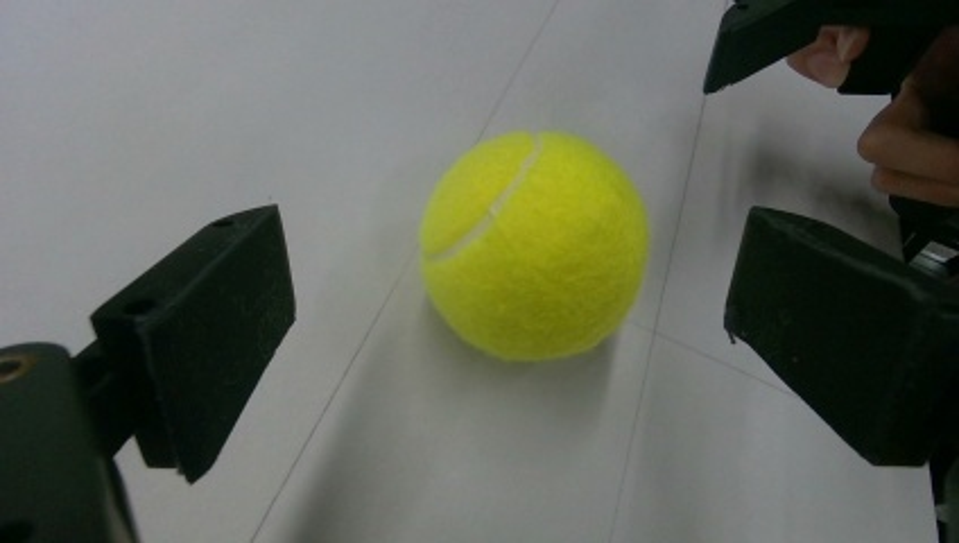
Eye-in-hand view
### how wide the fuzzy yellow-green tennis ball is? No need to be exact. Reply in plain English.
Something like 0.06 meters.

